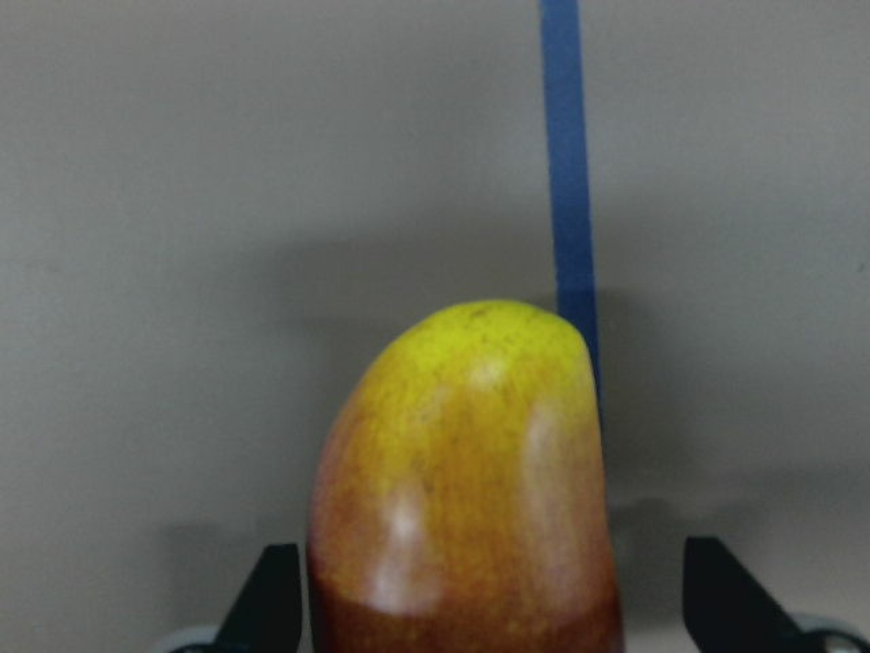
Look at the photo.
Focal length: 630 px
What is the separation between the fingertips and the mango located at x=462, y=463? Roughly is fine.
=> approximately 0.06 m
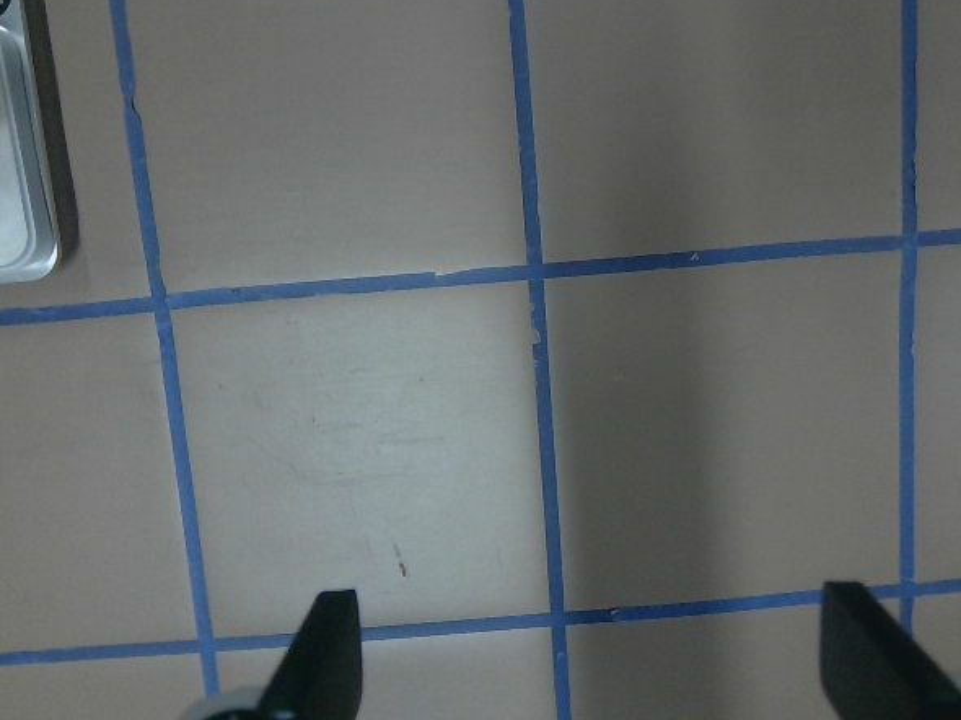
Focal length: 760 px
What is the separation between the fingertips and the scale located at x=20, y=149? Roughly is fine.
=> approximately 0.44 m
